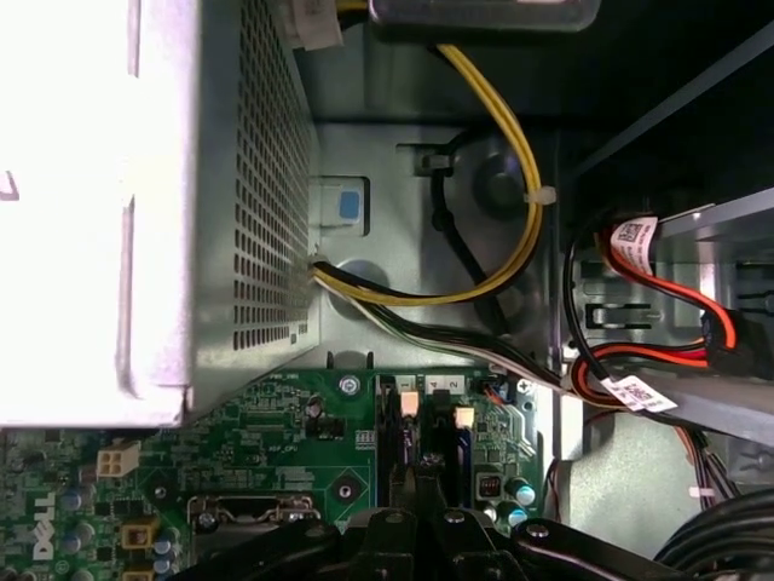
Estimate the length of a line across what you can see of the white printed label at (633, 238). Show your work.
Physical size: about 1.4 cm
Endpoints: (631, 264), (635, 219)
Size in pixels = sqrt((635 - 631)^2 + (264 - 219)^2) = 45 px
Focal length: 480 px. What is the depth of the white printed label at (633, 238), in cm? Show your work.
Depth = focal length * physical size / size in pixels = 480 * 1.4 / 45 = 14.9 cm
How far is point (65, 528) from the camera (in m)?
0.192
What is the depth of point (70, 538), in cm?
18.9
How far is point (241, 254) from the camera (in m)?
0.082
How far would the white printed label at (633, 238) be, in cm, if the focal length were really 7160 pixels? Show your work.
Depth = focal length * physical size / size in pixels = 7160 * 1.4 / 45 = 222.8 cm
